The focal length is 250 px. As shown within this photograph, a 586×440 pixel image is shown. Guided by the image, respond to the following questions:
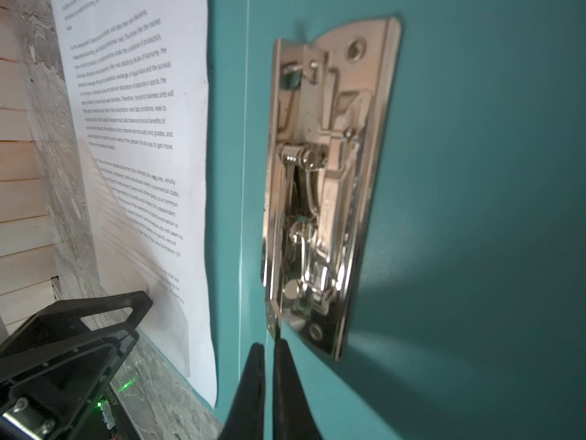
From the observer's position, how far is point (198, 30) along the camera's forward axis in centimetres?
9.9

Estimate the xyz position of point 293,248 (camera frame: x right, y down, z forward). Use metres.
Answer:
(-0.001, 0.009, 0.086)

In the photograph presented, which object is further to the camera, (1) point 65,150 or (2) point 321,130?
(1) point 65,150

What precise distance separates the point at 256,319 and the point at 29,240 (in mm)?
588

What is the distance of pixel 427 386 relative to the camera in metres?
0.08

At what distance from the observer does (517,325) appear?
0.07 metres

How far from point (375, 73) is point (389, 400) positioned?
9.6 centimetres

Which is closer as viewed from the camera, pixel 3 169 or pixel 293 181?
pixel 293 181

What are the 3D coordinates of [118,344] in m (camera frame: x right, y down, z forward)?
(-0.112, 0.075, 0.147)

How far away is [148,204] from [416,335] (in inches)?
6.40

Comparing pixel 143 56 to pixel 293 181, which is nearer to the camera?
pixel 293 181

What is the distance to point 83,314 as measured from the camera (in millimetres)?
171

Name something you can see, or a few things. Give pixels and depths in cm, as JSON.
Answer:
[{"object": "metal clip", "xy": [319, 190], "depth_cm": 7.7}]

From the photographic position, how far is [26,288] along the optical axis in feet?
1.46

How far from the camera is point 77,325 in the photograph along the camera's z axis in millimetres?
175

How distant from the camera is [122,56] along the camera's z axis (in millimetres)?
139

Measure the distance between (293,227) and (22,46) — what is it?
0.45 meters

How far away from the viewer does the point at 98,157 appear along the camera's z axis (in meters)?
0.19
